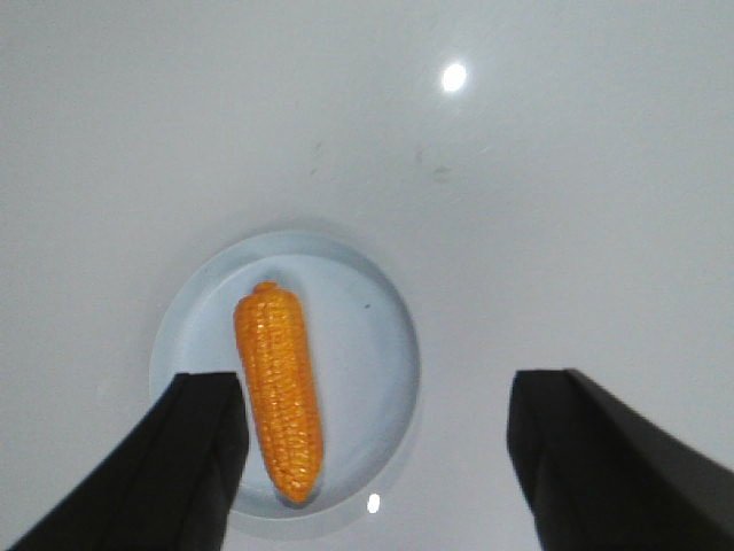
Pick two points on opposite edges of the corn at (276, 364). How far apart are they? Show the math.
Real span ≈ 13.9 cm
Edges: (260, 283), (304, 501)
Apparent span = √((304 − 260)² + (501 − 283)²) = 222 px
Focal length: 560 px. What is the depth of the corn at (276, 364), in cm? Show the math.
Depth = focal length × real span / apparent span = 560 × 13.9 / 222 = 35.1 cm
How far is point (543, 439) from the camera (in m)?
0.091
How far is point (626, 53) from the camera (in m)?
0.388
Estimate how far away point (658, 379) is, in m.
0.355
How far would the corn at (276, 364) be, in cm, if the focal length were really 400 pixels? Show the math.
Depth = focal length × real span / apparent span = 400 × 13.9 / 222 = 25.0 cm
